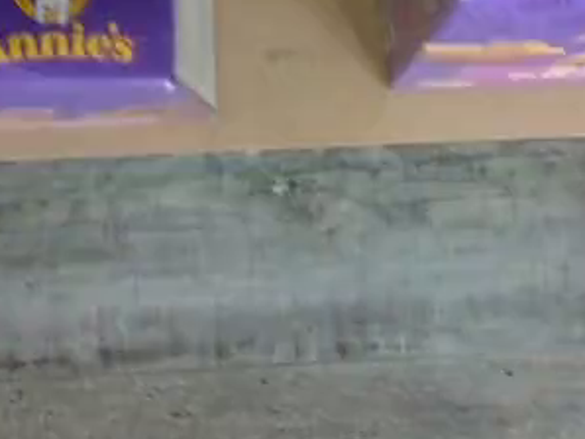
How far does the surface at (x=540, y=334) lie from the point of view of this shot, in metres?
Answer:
0.499 m
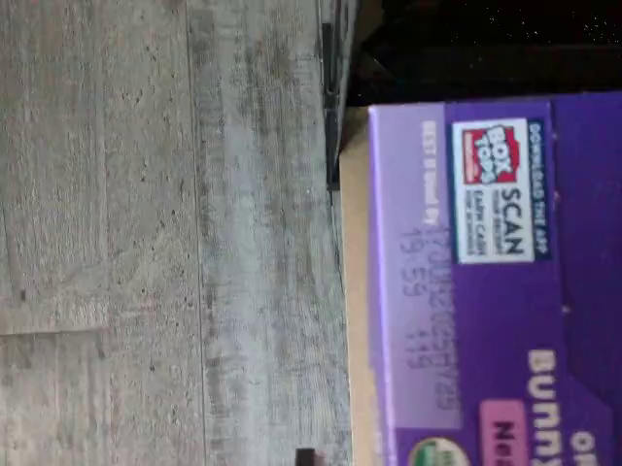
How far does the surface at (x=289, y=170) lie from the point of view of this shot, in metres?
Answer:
0.379 m
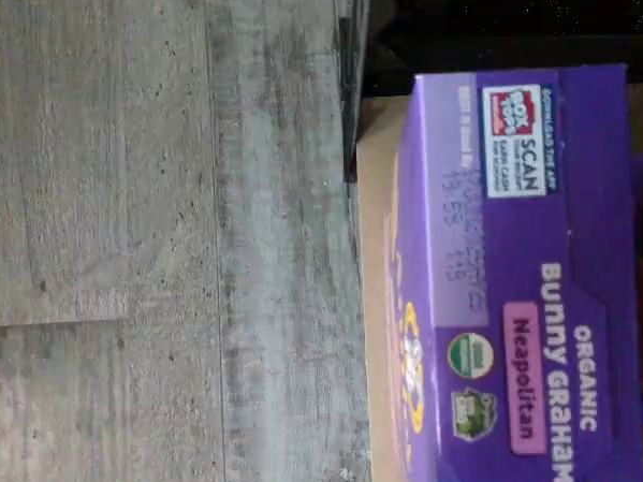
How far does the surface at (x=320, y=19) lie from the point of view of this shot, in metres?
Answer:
0.434 m
